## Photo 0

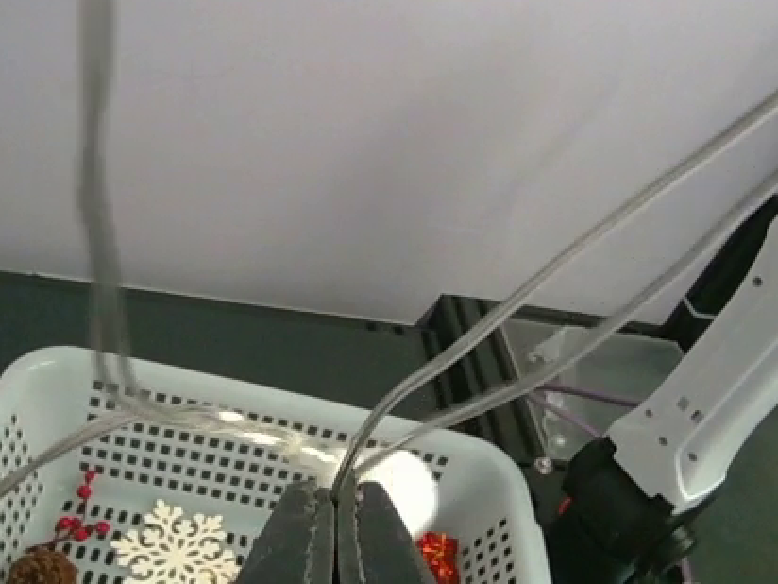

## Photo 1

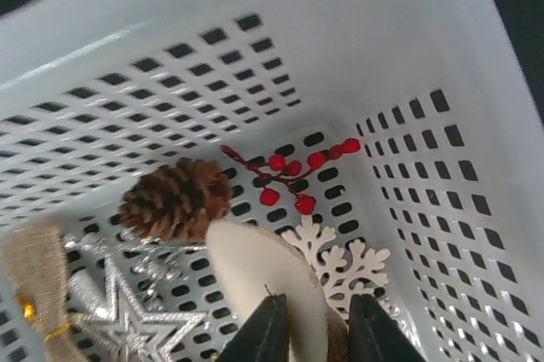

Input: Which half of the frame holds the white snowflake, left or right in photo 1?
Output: right
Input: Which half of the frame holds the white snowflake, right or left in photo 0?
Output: left
